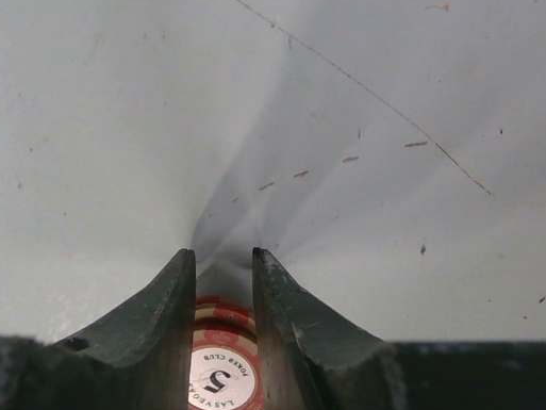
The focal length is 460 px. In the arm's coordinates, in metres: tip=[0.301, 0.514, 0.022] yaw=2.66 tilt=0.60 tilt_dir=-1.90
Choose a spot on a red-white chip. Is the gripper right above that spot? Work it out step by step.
Red-white chip: pixel (226, 384)
Going straight down, the gripper lands at: (224, 253)
Error right in the image ≈ 0.002 m
Error up in the image ≈ -0.042 m
Image right, in the arm's axes = (cos(yaw), sin(yaw)) = (cos(2.66), sin(2.66)) = (-0.886, 0.463)
Image up, in the arm's axes = (-sin(yaw), cos(yaw)) = (-0.463, -0.886)
Move = error right × image right + error up × image up = 0.002 × (-0.886, 0.463) + (-0.042) × (-0.463, -0.886) = (0.018, 0.038) m
New position = tip + move = (0.301, 0.514) + (0.018, 0.038) = (0.319, 0.552) m
Length of the move = √(0.018² + 0.038²) = 0.042 m
Lined up (within 0.02 m)? 0.042 ≥ 0.02, so no
